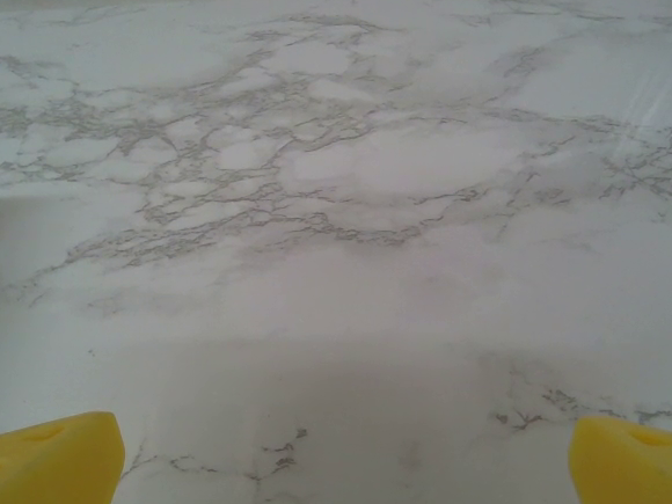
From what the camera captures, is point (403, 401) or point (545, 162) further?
point (545, 162)

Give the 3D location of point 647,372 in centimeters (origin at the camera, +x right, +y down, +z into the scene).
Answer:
(10.8, 4.2, 15.5)

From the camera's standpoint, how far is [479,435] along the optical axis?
14.6 cm

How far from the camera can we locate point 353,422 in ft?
0.496

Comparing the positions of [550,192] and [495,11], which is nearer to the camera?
[550,192]

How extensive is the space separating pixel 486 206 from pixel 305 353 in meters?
0.107

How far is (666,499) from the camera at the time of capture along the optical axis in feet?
0.214

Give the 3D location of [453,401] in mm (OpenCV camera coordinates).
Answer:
(40, 51, 153)

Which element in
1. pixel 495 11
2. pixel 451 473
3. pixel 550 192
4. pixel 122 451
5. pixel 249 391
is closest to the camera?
pixel 122 451

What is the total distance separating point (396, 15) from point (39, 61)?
0.254 meters

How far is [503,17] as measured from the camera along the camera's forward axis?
0.321m

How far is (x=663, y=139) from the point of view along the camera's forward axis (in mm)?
230

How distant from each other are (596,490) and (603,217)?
14.9 centimetres

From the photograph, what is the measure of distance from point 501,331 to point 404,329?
0.036 meters

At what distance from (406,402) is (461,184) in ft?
0.366

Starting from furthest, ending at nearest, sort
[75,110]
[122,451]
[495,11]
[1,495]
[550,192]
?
1. [495,11]
2. [75,110]
3. [550,192]
4. [122,451]
5. [1,495]

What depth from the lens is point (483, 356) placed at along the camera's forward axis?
0.163 metres

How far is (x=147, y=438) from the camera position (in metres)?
0.152

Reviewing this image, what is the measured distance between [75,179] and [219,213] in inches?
3.40

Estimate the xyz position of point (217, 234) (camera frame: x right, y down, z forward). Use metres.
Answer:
(-0.054, -0.008, 0.208)

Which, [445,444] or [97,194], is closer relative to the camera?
[445,444]

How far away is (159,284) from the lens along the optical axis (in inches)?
7.60

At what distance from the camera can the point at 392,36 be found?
31.3 cm
